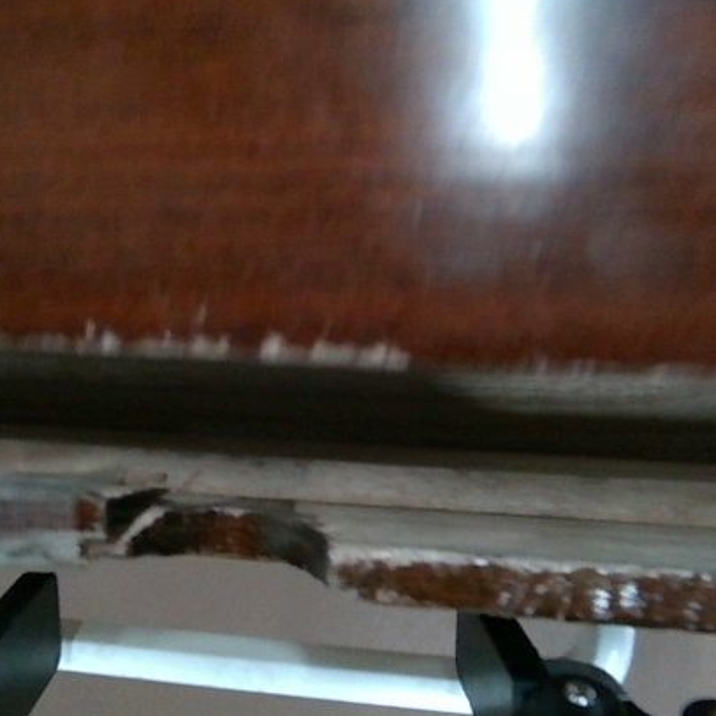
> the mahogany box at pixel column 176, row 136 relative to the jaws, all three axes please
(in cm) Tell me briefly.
Roughly 0.8 cm to the left, 9.9 cm up and 5.6 cm back.
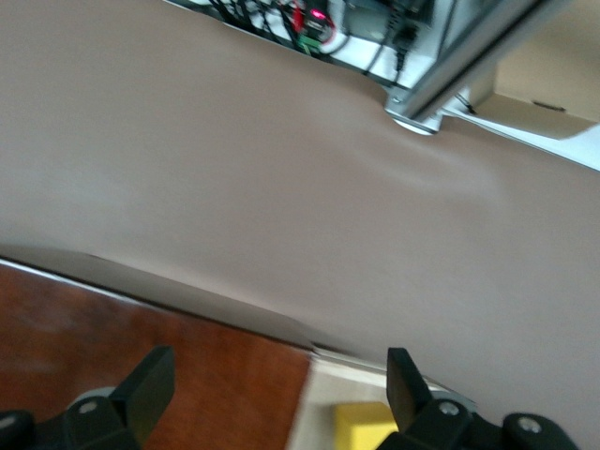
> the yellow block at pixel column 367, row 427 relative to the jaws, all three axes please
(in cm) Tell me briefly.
Roughly 8.0 cm to the right, 17.5 cm down and 21.8 cm forward.
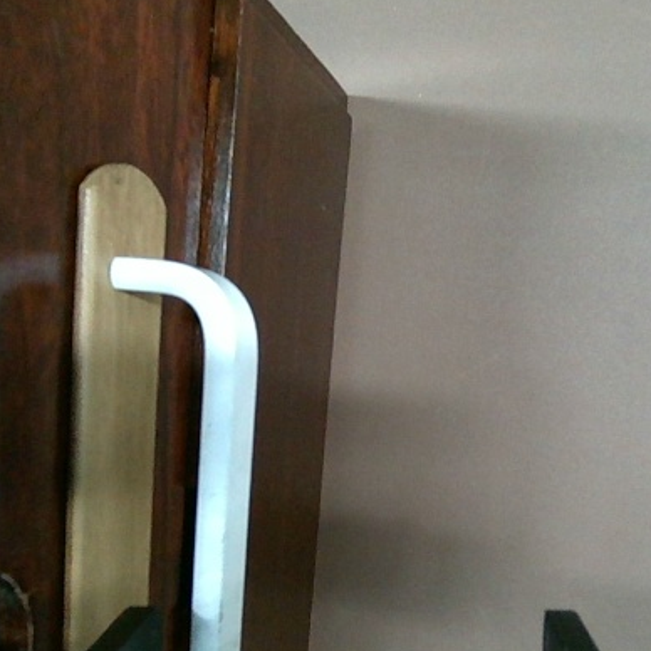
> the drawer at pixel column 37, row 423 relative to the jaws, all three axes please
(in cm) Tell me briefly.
Roughly 6.3 cm to the left, 5.9 cm up and 2.6 cm back.
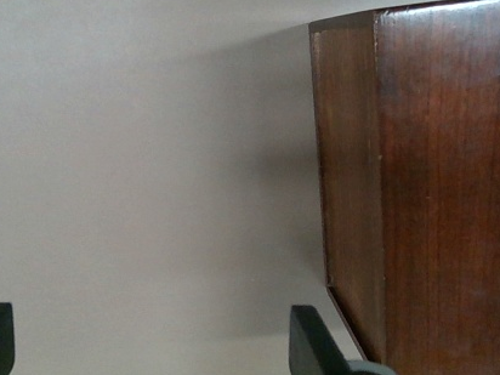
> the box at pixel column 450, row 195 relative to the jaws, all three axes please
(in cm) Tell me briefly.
Roughly 22.6 cm to the right, 0.8 cm up and 21.3 cm forward.
